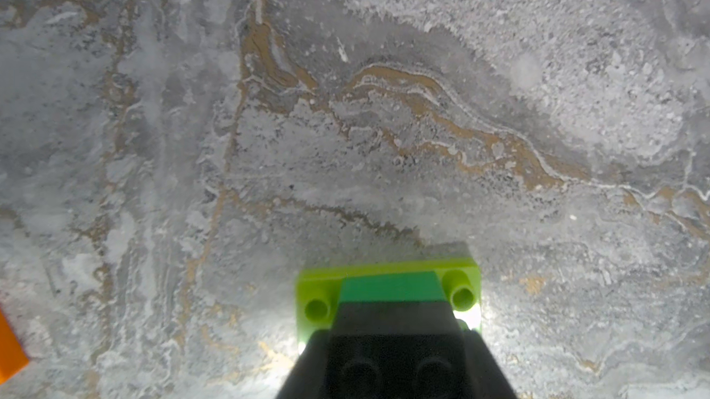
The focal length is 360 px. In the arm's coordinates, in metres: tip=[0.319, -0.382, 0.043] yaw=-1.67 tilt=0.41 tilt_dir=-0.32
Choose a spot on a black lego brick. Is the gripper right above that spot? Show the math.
Black lego brick: at (395, 379)
Spot straight below the gripper: (398, 352)
Gap right in the image ≈ -0.002 m
Gap up in the image ≈ 0.003 m
Image right, in the arm's axes = (cos(yaw), sin(yaw)) = (cos(-1.67), sin(-1.67)) = (-0.099, -0.995)
Image up, in the arm's axes = (-sin(yaw), cos(yaw)) = (0.995, -0.099)
Move = gap right × image right + gap up × image up = -0.002 × (-0.099, -0.995) + 0.003 × (0.995, -0.099) = (0.003, 0.002) m
Target = tip + move = (0.319, -0.382) + (0.003, 0.002) = (0.322, -0.380) m
Distance to move = √(0.003² + 0.002²) = 0.004 m
Lined up (within 0.02 m)? 0.004 < 0.02, so yes
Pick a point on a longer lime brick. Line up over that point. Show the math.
Longer lime brick: at (463, 284)
Spot straight below the gripper: (398, 352)
Gap right in the image ≈ 0.023 m
Gap up in the image ≈ 0.008 m
Image right, in the arm's axes = (cos(yaw), sin(yaw)) = (cos(-1.67), sin(-1.67)) = (-0.099, -0.995)
Image up, in the arm's axes = (-sin(yaw), cos(yaw)) = (0.995, -0.099)
Move = gap right × image right + gap up × image up = 0.023 × (-0.099, -0.995) + 0.008 × (0.995, -0.099) = (0.006, -0.024) m
Target = tip + move = (0.319, -0.382) + (0.006, -0.024) = (0.325, -0.406) m
Distance to move = √(0.006² + (-0.024)²) = 0.025 m
Lined up to begin with (within 0.02 m)? 0.025 ≥ 0.02, so no
